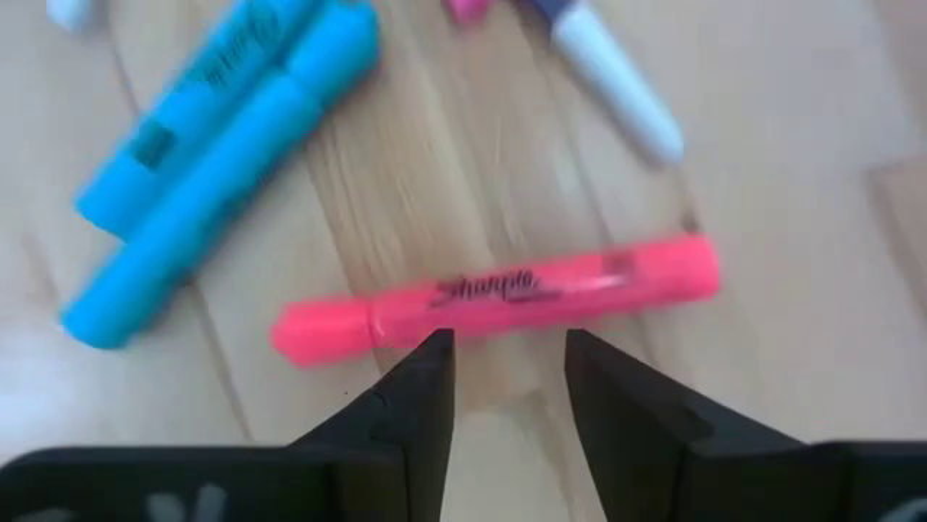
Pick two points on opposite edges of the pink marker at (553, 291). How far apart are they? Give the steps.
Actual size ≈ 12.2 cm
Endpoints: (272, 341), (717, 263)
Size in pixels = √((717 − 272)² + (341 − 263)²) = 452 px
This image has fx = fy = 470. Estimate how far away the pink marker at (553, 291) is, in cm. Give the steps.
Distance from the camera = focal length × actual size / size in pixels = 470 × 12.2 / 452 = 12.7 cm
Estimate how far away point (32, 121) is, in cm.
14.6
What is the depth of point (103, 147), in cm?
14.5
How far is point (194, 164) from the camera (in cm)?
13.0
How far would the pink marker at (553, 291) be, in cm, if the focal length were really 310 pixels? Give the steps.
Distance from the camera = focal length × actual size / size in pixels = 310 × 12.2 / 452 = 8.4 cm
